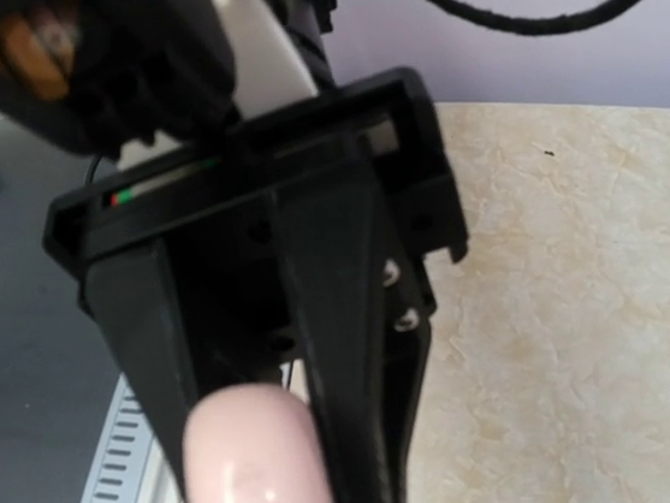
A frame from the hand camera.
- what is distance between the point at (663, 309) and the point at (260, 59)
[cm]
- ~43.5 cm
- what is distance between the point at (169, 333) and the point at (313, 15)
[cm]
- ~13.9 cm
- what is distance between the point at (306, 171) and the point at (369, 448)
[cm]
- ~5.5 cm
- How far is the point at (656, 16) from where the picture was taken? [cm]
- ~60.3 cm
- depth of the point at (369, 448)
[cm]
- ~10.3 cm
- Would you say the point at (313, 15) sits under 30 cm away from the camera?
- Yep
